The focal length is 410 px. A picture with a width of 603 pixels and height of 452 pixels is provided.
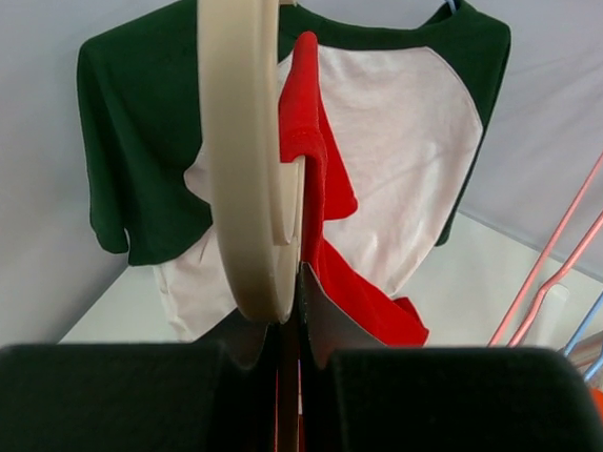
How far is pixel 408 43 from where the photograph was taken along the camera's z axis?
1.280 ft

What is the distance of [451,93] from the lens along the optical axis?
0.440 metres

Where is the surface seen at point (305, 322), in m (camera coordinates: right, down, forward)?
(0.001, 0.021, 0.092)

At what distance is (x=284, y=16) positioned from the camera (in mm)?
339

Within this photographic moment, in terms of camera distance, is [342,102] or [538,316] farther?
[538,316]

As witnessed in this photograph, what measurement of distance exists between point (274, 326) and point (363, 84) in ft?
1.239

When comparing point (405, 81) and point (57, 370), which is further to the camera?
point (405, 81)

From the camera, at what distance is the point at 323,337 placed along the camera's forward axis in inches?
3.23

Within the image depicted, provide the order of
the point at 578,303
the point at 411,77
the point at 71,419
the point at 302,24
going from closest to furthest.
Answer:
the point at 71,419 → the point at 302,24 → the point at 411,77 → the point at 578,303

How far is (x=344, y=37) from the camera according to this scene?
0.368 m

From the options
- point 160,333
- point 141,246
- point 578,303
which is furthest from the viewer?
point 578,303

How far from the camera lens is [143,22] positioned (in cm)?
32.2

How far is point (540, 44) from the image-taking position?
0.498 m

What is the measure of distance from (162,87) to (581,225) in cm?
65.4

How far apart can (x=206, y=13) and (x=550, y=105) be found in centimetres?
61.4

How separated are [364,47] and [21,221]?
1.283 feet

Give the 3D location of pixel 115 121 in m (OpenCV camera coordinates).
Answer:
(-0.169, -0.095, 0.367)

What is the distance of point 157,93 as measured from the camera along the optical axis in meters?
0.365

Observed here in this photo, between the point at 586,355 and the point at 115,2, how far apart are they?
61.4cm

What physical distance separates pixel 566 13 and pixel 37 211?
62.8 centimetres

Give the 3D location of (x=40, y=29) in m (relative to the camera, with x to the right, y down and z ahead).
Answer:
(-0.226, -0.170, 0.346)

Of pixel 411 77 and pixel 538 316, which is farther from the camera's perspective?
pixel 538 316

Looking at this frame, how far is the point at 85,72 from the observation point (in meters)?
0.335
